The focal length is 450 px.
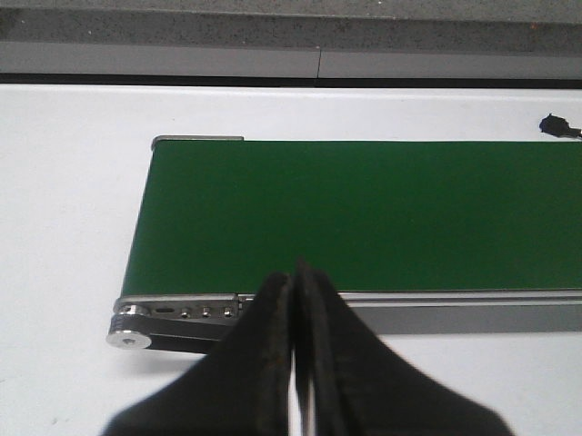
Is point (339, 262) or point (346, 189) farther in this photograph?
point (346, 189)

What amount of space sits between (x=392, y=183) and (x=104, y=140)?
1.018 feet

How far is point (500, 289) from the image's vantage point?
0.317 m

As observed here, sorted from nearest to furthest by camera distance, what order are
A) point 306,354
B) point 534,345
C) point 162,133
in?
point 306,354 < point 534,345 < point 162,133

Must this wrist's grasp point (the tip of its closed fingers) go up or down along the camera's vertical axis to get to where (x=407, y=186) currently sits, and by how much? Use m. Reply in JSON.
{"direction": "up", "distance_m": 0.044}

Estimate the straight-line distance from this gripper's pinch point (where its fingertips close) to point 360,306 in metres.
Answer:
0.207

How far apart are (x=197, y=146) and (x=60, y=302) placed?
168 mm

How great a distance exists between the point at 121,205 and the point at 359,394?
1.342 feet

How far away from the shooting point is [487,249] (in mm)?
337

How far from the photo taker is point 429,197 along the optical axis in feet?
1.202

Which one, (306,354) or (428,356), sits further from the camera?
(428,356)

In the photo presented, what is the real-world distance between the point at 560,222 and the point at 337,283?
0.622ft

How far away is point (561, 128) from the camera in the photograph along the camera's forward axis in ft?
1.697

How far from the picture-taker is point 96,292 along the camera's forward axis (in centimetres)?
37.3

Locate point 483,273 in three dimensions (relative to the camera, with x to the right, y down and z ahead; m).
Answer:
(0.137, 0.053, 0.323)

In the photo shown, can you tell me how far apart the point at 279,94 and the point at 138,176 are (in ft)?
0.657

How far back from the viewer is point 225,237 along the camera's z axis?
331 millimetres

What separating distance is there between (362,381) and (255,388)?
0.015 metres

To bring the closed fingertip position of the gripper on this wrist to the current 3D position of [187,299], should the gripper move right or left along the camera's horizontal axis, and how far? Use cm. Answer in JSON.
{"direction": "left", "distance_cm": 6.8}

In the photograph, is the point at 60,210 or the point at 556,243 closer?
the point at 556,243

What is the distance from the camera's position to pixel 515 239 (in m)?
0.344

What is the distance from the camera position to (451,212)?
0.357 metres

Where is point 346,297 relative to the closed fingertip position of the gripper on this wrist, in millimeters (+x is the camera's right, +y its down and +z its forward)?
(38, 34, 191)

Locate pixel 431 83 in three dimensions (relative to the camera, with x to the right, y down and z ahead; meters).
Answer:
(0.176, -0.147, 0.569)

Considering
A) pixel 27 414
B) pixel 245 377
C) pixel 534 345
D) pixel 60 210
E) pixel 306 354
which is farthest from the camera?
pixel 60 210

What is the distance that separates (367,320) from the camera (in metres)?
0.340

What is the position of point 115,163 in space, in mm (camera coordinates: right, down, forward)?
(-182, -38, 464)
